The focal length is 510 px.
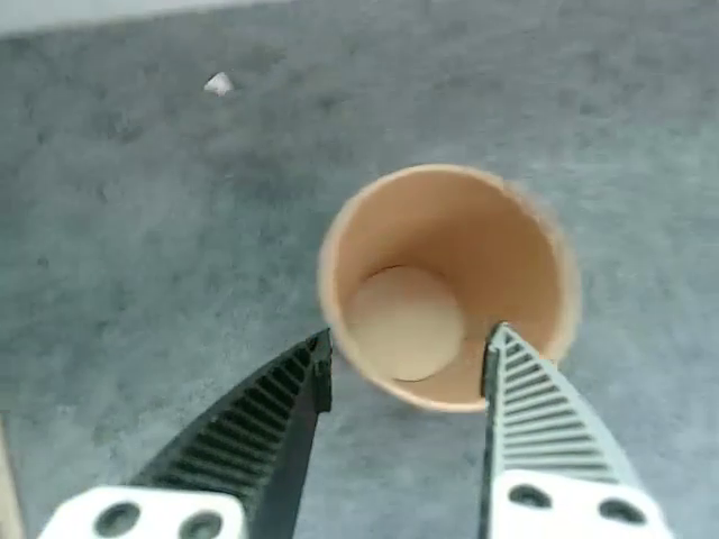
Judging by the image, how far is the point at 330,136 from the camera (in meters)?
0.257

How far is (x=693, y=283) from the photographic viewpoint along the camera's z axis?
9.43 inches

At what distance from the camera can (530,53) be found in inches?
10.84

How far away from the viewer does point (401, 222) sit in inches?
7.87

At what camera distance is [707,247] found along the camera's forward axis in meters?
0.245

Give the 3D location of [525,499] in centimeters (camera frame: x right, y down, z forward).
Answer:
(2.5, 3.5, 7.7)

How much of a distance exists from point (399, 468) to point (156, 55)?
0.779 ft

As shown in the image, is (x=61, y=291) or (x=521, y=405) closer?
(x=521, y=405)

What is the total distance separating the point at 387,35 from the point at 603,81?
0.118 m

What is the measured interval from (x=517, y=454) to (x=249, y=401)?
5.2 cm

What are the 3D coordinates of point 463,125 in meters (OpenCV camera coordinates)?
(0.054, -0.073, 0.260)

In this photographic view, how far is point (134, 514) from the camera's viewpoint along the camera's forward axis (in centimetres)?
7.4

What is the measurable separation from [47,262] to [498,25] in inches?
10.21

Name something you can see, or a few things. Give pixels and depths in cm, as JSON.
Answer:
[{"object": "upright paper cup", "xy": [449, 282], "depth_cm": 23.3}]

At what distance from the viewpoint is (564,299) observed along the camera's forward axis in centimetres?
17.2

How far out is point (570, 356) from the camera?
0.228 m

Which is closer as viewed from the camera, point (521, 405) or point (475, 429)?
point (521, 405)

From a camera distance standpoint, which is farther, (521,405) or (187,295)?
(187,295)
